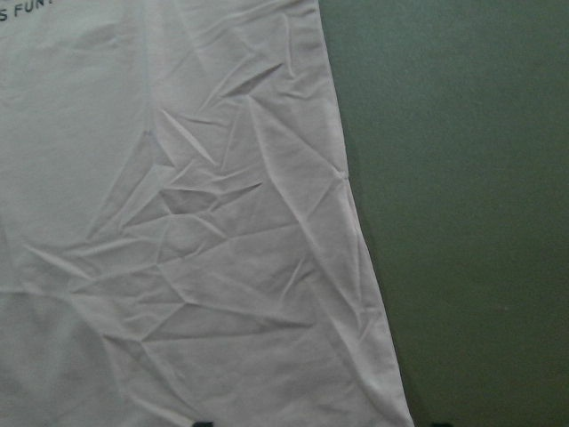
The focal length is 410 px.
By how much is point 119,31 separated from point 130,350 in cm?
20.6

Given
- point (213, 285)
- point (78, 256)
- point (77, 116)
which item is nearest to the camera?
point (213, 285)

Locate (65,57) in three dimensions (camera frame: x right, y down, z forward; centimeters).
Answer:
(-15.1, -10.6, 28.1)

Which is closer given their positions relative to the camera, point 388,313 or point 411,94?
point 388,313

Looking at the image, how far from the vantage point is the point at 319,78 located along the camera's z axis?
0.784 feet

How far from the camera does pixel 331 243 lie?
0.214m

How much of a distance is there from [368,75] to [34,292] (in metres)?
0.234

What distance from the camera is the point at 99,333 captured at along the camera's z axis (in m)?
0.231

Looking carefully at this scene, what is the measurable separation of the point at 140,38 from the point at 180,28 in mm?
28

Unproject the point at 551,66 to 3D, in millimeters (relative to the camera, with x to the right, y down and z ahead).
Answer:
(139, -76, 214)

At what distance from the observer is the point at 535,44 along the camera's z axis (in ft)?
0.715

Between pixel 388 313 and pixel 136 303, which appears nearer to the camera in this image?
pixel 388 313

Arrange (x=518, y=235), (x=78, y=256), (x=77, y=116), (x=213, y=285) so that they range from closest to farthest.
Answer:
1. (x=518, y=235)
2. (x=213, y=285)
3. (x=78, y=256)
4. (x=77, y=116)

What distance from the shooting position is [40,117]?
0.274 metres

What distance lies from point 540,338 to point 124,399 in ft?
0.687

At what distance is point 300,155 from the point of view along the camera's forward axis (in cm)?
23.0

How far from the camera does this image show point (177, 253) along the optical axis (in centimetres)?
23.2

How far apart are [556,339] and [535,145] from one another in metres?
0.094

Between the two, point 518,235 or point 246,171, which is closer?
point 518,235

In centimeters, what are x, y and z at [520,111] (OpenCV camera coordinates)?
(12.1, -5.2, 21.2)

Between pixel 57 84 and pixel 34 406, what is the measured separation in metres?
0.202

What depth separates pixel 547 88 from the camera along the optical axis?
0.694ft

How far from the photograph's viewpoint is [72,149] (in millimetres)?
263
